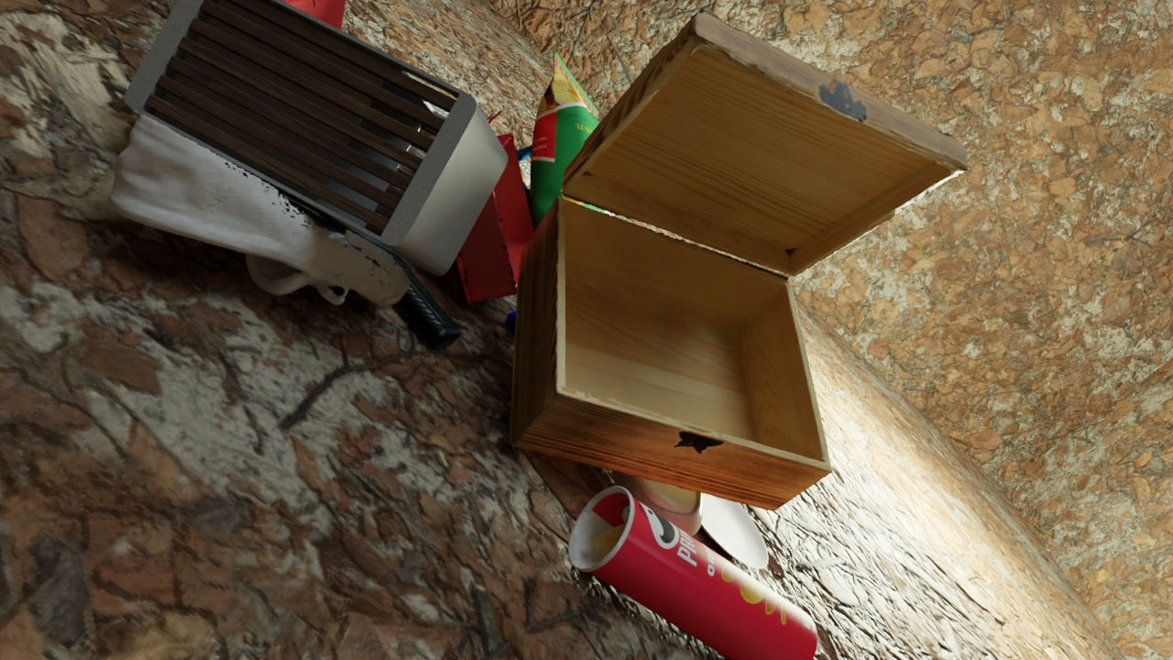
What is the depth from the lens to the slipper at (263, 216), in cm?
59.8
